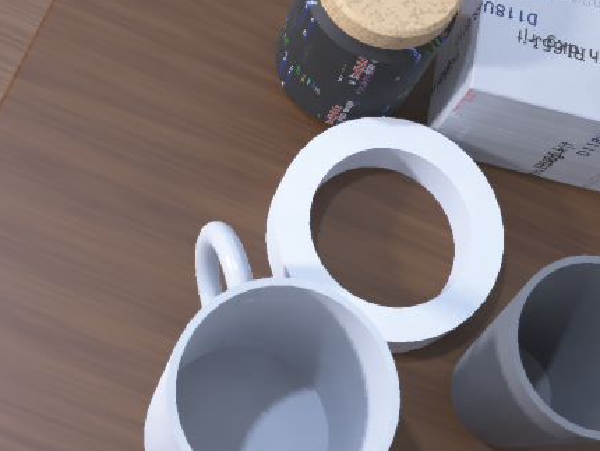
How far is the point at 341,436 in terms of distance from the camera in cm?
47.8

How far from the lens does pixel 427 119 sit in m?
0.56

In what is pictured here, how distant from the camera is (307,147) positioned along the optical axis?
1.712 ft

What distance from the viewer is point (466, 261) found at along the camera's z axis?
52.0cm
